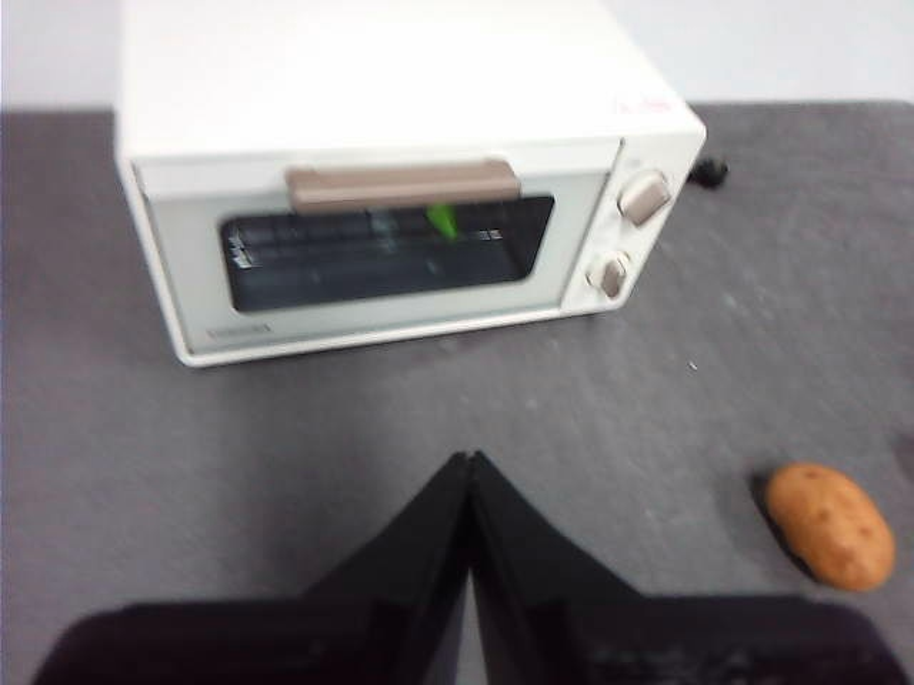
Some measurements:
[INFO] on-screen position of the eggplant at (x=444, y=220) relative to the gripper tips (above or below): above
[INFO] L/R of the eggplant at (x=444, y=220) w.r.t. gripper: left
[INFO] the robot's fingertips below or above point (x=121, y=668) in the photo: above
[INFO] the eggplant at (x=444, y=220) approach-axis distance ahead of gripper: 34.8 centimetres
